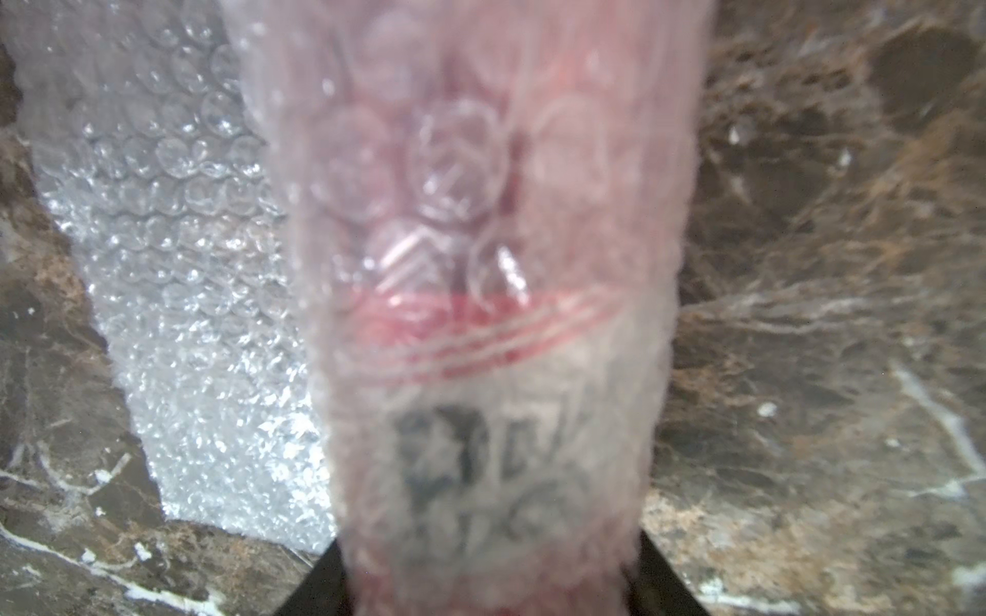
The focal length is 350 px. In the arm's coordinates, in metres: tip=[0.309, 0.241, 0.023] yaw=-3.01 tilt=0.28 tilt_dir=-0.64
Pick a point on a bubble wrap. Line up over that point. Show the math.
Bubble wrap: pixel (152, 185)
Going straight down, the gripper lands at: (502, 466)
Error right in the image ≈ -0.105 m
Error up in the image ≈ 0.078 m
Image right, in the arm's axes = (cos(yaw), sin(yaw)) = (cos(-3.01), sin(-3.01)) = (-0.991, -0.131)
Image up, in the arm's axes = (-sin(yaw), cos(yaw)) = (0.131, -0.991)
Move = error right × image right + error up × image up = -0.105 × (-0.991, -0.131) + 0.078 × (0.131, -0.991) = (0.114, -0.064) m
New position = tip + move = (0.309, 0.241) + (0.114, -0.064) = (0.423, 0.177) m
Length of the move = √(0.114² + (-0.064)²) = 0.131 m
Lined up to begin with (within 0.02 m)? 0.131 ≥ 0.02, so no
